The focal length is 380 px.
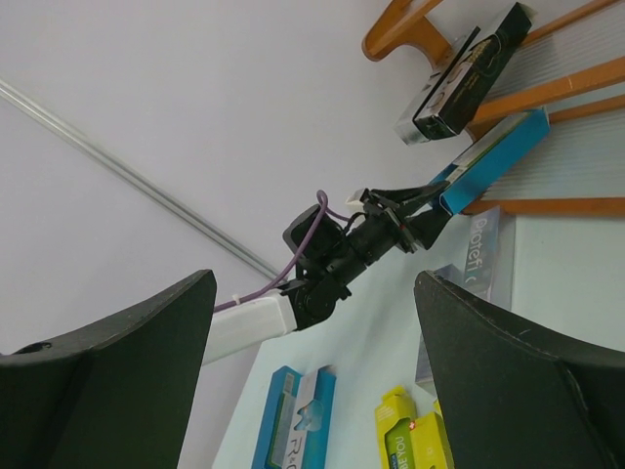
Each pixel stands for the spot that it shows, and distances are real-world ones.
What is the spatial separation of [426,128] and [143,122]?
2.223ft

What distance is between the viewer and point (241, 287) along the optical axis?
1.099 metres

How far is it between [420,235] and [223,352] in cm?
30.0

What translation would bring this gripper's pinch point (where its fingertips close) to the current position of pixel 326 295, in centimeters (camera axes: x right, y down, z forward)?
(1.4, 6.1, 35.9)

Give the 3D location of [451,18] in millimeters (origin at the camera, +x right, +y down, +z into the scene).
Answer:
(201, -326, 563)

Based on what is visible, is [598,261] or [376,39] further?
[376,39]

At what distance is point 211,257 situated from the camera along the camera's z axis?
1.076m

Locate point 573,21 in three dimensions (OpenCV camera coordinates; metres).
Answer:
(0.298, -0.249, 0.438)

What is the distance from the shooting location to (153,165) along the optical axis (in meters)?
0.971

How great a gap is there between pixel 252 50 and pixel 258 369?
2.301 ft

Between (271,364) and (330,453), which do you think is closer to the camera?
(330,453)

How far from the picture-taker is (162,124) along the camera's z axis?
0.863 meters

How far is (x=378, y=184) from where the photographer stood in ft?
2.718

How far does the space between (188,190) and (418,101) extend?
68.2 cm

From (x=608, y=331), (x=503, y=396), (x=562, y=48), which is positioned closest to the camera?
(x=503, y=396)

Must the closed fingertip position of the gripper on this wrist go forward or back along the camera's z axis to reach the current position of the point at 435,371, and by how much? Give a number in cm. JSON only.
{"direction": "back", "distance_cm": 2.3}

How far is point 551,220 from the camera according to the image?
0.475 metres

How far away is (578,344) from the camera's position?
0.256ft

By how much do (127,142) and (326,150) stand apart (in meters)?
0.507

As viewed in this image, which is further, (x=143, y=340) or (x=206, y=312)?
(x=206, y=312)

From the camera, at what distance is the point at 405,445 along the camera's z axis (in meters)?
0.422

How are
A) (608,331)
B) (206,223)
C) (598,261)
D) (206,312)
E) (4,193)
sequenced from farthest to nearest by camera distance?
(206,223)
(4,193)
(598,261)
(608,331)
(206,312)

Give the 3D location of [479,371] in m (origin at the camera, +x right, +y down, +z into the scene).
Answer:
(0.039, 0.033, 0.092)

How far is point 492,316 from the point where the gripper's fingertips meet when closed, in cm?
7.0

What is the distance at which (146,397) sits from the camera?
0.302 ft

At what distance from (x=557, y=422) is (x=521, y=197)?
543 mm

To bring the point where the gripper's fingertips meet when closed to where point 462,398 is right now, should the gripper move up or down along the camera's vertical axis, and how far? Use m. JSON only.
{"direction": "down", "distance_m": 0.027}
